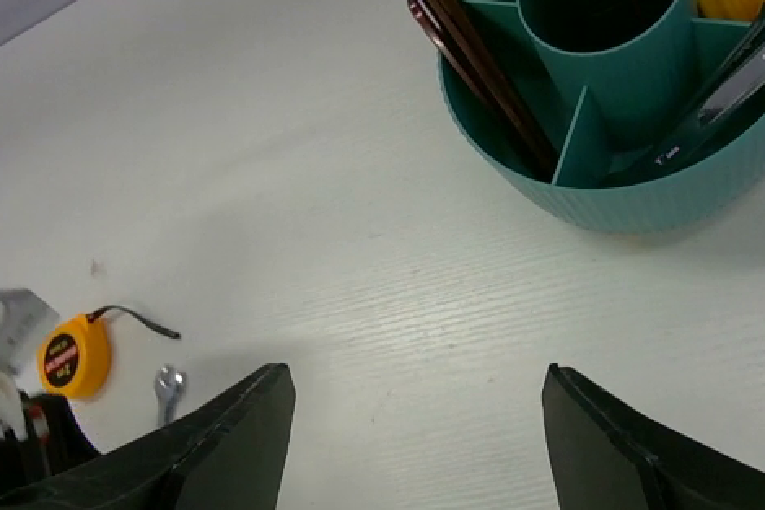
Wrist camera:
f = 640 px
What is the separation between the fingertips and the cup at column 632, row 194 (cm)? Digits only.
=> 13.4
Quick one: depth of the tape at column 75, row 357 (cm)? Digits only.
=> 45.8
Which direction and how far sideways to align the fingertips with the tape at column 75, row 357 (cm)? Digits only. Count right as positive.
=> -24.4
